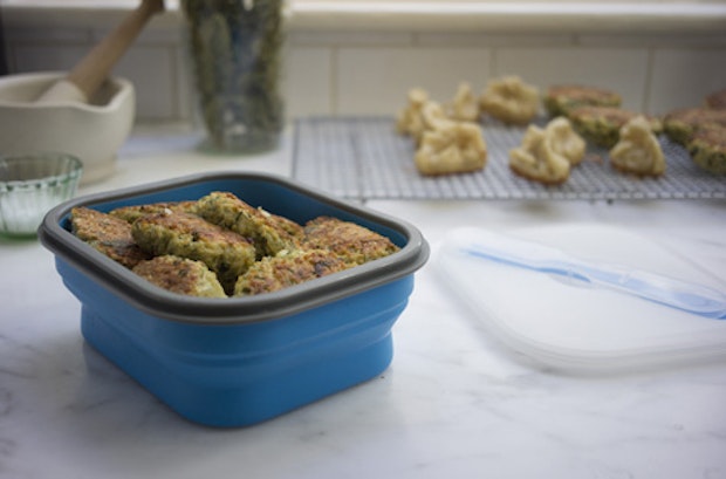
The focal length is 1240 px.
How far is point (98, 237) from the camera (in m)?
0.703
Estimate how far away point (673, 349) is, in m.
0.726
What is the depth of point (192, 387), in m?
0.663
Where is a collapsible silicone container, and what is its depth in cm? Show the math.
Pixel: (239, 330)
Endpoints: (81, 302), (397, 316)
Size in pixels = √((397 - 81)² + (316 - 302)²) = 316 px
Real size ≈ 17.0 cm
Depth = focal length × real size / size in pixels = 1240 × 17.0 / 316 = 66.7 cm
